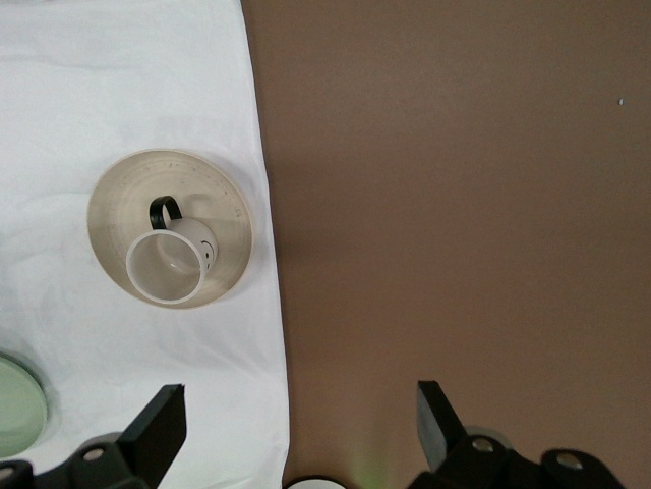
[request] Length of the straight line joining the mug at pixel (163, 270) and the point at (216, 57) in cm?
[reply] 29.4
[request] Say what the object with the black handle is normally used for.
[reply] Drinking hot beverages
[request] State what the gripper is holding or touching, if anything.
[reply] The gripper isn't holding or touching anything.
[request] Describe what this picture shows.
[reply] A white mug with a black handle lies on its side in a round beige dish on a white cloth, with part of a green round item at the left, a brown surface to the right and black gripper fingers at the bottom.
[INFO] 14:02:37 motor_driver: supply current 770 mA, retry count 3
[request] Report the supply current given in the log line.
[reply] 770 mA
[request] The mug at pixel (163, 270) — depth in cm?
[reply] 55.8
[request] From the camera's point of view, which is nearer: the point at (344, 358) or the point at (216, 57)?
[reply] point at (216, 57)
